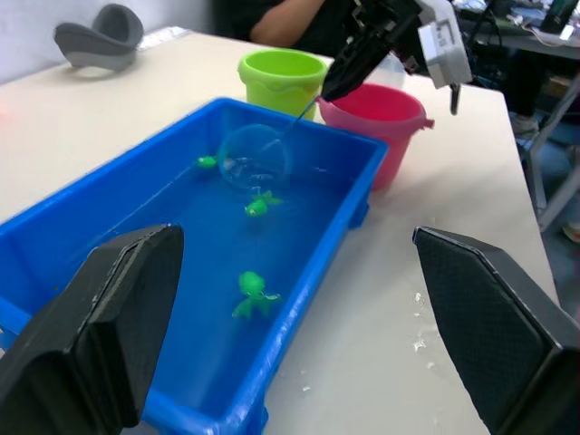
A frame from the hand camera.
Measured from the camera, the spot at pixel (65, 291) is 0.062 meters away.
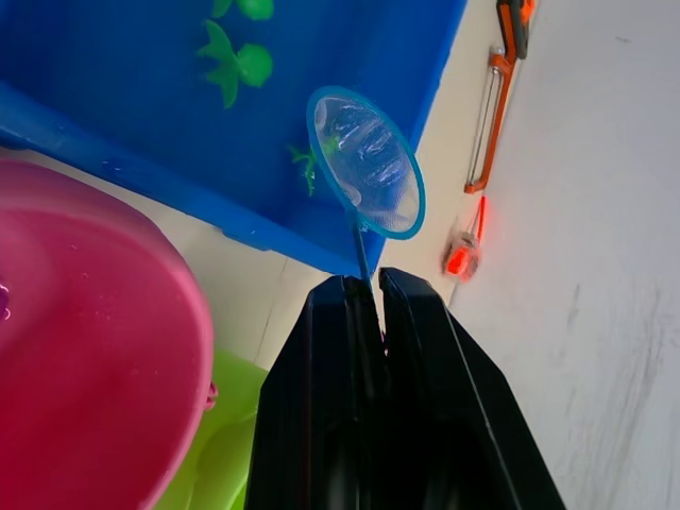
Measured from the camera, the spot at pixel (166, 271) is 0.127 meters away.
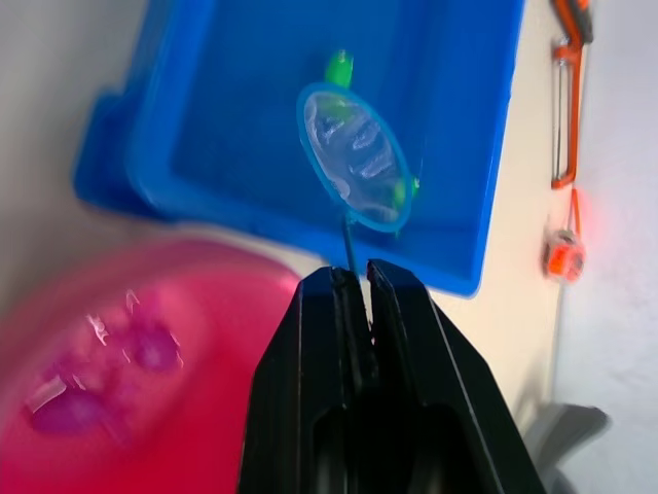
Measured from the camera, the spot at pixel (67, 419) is 0.158 meters away.
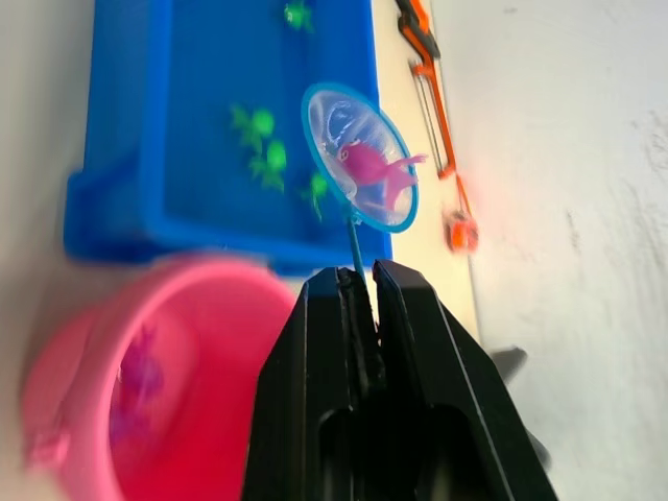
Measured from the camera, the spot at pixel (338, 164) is 0.197 meters away.
